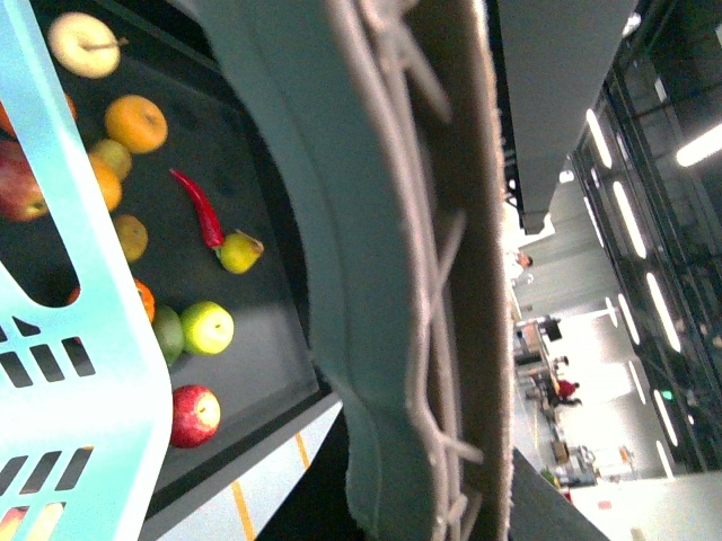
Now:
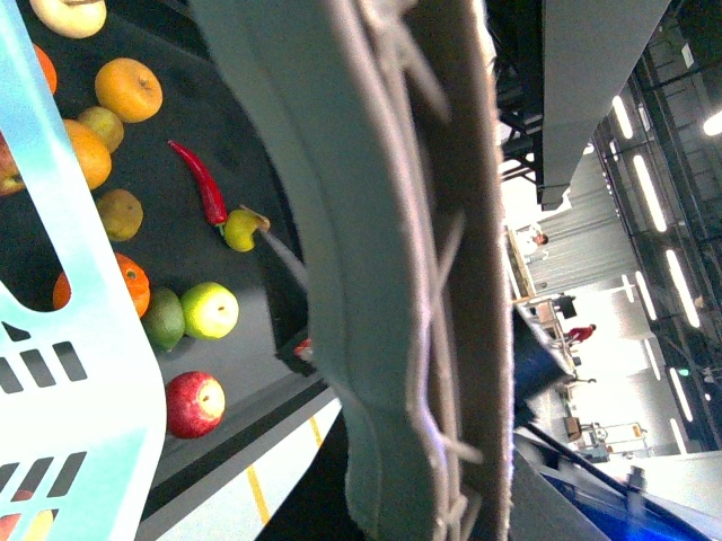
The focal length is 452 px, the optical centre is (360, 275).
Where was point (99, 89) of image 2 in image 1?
[109, 123]
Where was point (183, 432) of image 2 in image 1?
[181, 441]
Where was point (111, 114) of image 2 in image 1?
[120, 146]
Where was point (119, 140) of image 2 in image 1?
[127, 170]
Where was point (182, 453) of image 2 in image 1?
[180, 462]
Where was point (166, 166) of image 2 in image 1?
[168, 193]
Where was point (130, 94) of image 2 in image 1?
[137, 127]
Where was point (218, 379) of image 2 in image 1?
[214, 392]
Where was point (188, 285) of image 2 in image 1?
[188, 304]
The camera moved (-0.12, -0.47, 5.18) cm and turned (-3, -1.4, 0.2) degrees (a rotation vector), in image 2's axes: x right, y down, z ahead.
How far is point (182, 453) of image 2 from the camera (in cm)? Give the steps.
Same point in image 1: (180, 462)
Lens distortion: small
Corrected for the turn = (180, 462) rotated by (3, 1.4, -0.2) degrees = (197, 434)
Disparity in y = 434 - 453 = -19 px
Pixels from centre = 434 - 275 = 159 px
Depth = (focal length * move down - pixels from centre * move ahead) / disparity = (452 * (-0.47) - 159 * 5.18) / (-19) = (-212.44 - 823.62) / (-19) = -1036.06 / (-19) = 54.5 cm
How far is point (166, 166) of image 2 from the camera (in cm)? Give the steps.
Same point in image 1: (168, 193)
Lens distortion: small
Corrected for the turn = (168, 193) rotated by (3, 1.4, -0.2) degrees = (179, 170)
Disparity in x = 179 - 166 = 13 px
Pixels from centre = 179 - 360 = -181 px
Depth = (focal length * move right - pixels from centre * move ahead) / disparity = (452 * (-0.12) - (-181) * 5.18) / 13 = (-54.24 - (-937.58)) / 13 = 883.34 / 13 = 67.9 cm
